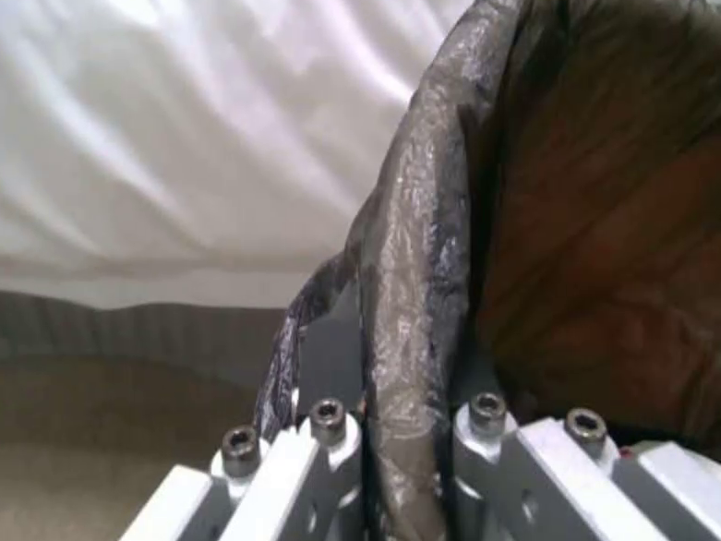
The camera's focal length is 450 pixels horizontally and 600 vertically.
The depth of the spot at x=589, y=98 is 162 mm.
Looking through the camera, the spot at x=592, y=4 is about 142 mm away.
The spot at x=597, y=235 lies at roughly 195 mm from the camera.
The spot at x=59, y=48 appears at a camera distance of 289 mm.
